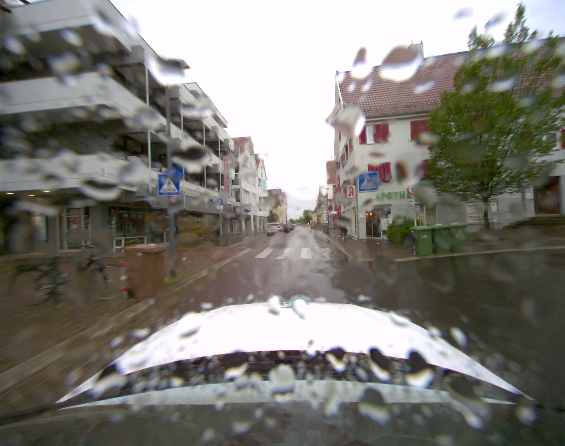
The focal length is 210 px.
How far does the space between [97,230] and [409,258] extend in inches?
568

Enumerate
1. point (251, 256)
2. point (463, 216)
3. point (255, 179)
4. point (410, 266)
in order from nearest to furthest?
1. point (410, 266)
2. point (251, 256)
3. point (463, 216)
4. point (255, 179)

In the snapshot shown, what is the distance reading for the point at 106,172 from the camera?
30.1 ft

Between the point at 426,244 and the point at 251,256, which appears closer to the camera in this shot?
the point at 426,244

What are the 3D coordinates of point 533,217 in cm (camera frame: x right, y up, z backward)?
(1418, 25, -1211)

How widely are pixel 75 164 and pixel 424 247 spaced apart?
14.8 m

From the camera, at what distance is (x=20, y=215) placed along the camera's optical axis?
11419mm

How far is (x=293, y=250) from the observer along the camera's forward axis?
11.4m

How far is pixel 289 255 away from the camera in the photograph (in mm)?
9569

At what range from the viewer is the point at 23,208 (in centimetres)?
1127

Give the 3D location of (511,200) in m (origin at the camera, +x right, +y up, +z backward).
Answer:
(13.65, 1.30, -12.80)

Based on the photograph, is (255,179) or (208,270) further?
(255,179)

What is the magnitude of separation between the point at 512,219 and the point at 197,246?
19226 mm

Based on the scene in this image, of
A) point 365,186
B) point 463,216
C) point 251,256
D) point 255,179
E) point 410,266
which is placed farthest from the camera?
point 255,179

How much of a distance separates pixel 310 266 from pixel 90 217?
11.6m

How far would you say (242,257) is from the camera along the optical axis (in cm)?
945

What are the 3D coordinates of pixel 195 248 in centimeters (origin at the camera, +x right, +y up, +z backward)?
(-540, -157, -1251)

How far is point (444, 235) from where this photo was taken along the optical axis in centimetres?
765

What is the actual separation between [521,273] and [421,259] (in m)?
3.05

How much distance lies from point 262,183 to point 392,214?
28.9 metres

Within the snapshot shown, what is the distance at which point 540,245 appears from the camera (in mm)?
7109

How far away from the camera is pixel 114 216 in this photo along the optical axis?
11.5m

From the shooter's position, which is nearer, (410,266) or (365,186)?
(410,266)
